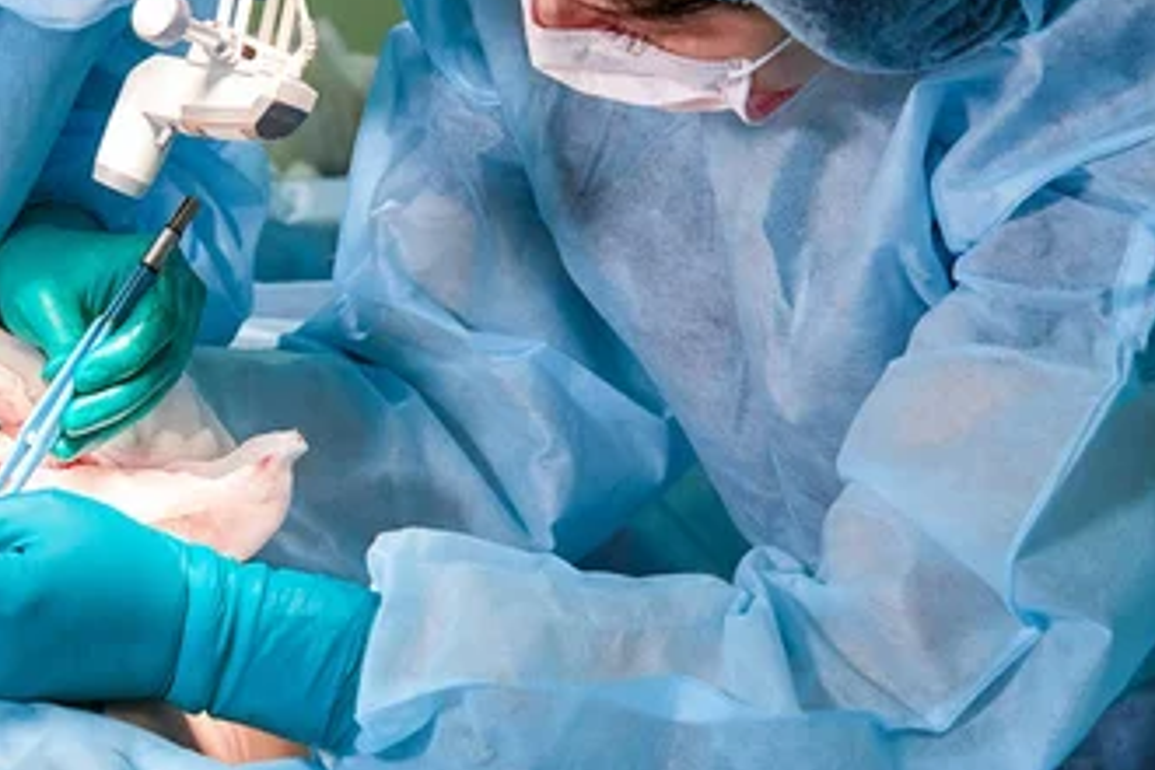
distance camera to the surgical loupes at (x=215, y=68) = 122.9 cm
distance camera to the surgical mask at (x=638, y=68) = 124.6 cm
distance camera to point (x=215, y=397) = 149.7 cm
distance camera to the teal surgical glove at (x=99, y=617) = 124.8 cm
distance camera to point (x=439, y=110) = 151.0 cm
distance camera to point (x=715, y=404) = 141.6 cm
